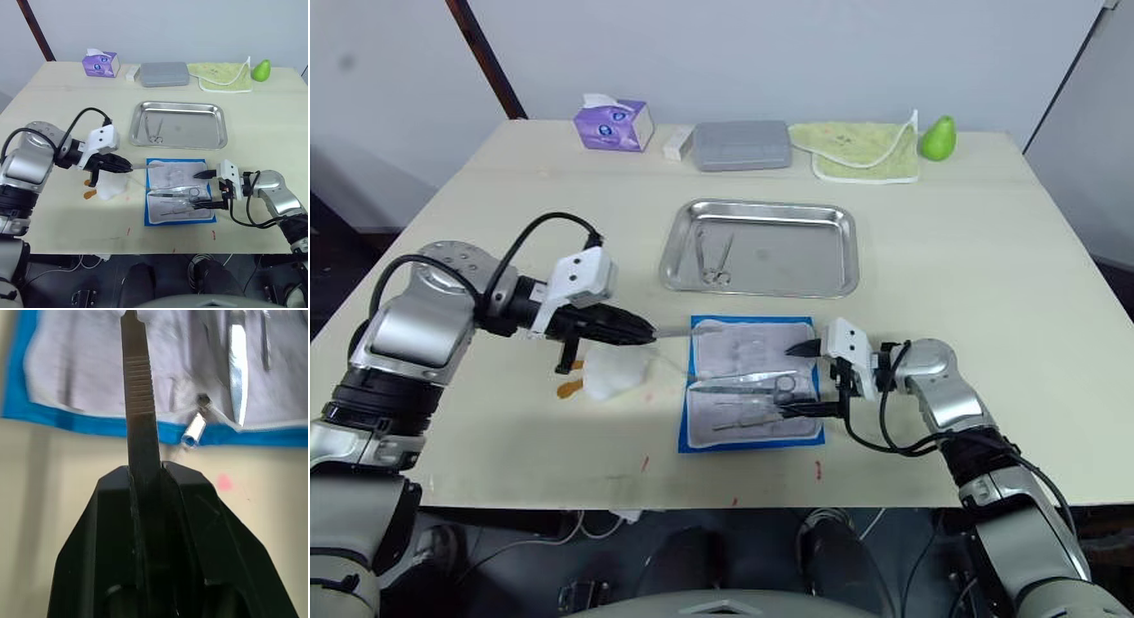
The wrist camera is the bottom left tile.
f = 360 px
Which sits in front relative to the camera, the thin flat metal handle at <139, 396> or the surface at <82, 390>?
the thin flat metal handle at <139, 396>
How far from the camera would you say the surface at <301, 440> is?
7.1 in
Find the distance between the surface at <259, 427> and the camera.
7.0 in
farther from camera: the surface at <37, 515> than the surface at <235, 531>?
yep
how far is the thin flat metal handle at <139, 396> from the surface at <237, 477> in real life
3.3 in
how far away is the surface at <237, 477> from the camera in this shot
6.8 in
